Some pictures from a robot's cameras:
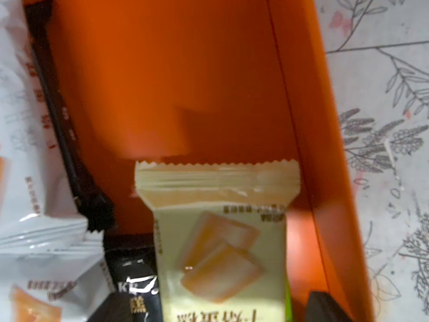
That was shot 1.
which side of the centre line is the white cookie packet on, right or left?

left

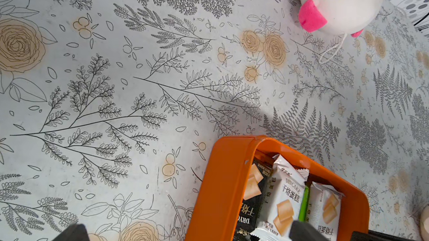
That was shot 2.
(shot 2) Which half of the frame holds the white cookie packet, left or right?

right

